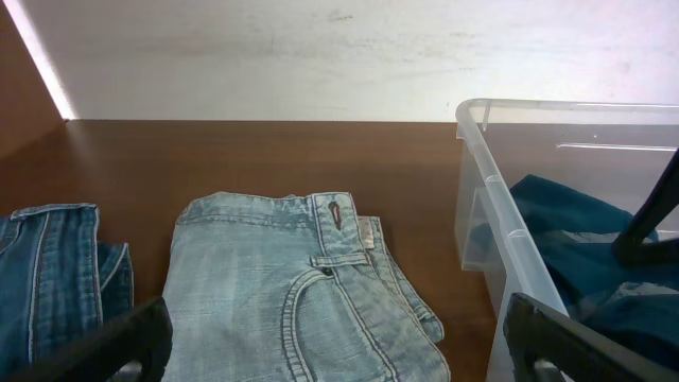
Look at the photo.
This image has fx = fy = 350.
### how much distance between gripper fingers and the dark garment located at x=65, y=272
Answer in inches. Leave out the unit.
10.7

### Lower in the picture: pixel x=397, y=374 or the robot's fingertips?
pixel x=397, y=374

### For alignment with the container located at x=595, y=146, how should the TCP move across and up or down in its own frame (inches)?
9.4 right; 1.2 down

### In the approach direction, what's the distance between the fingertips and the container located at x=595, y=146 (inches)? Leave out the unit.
9.3

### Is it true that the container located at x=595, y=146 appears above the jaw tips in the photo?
yes

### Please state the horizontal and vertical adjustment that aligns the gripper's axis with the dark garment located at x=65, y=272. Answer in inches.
8.3 left; 3.9 down

